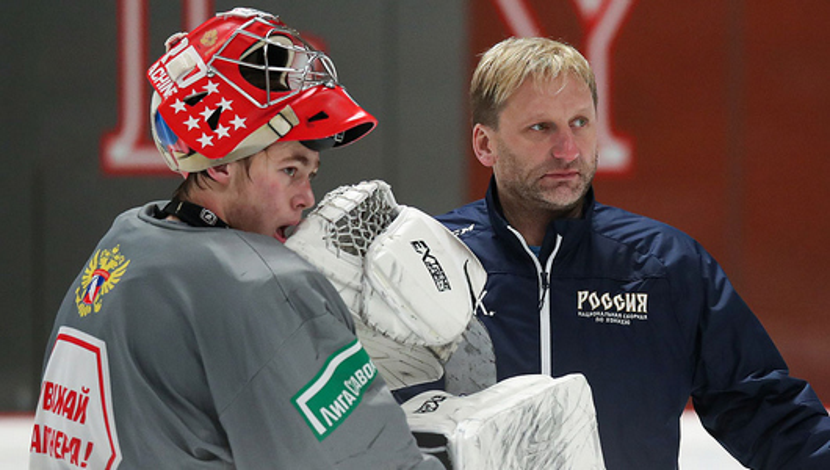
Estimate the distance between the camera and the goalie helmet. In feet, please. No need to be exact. 6
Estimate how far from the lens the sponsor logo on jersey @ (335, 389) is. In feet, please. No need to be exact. 5
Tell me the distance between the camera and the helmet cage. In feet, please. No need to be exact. 6
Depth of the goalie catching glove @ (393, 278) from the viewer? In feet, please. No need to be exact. 6
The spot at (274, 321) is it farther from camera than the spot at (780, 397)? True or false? False
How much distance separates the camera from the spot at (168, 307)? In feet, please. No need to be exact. 6
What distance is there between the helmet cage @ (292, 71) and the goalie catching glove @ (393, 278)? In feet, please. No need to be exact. 1
